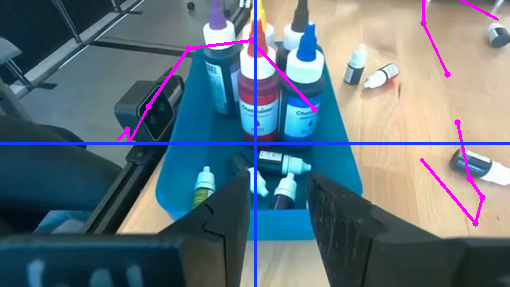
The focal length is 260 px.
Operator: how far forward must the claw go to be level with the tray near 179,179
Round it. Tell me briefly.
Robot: Roughly 3 inches ahead of the tips.
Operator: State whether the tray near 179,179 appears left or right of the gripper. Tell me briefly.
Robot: Easy: left.
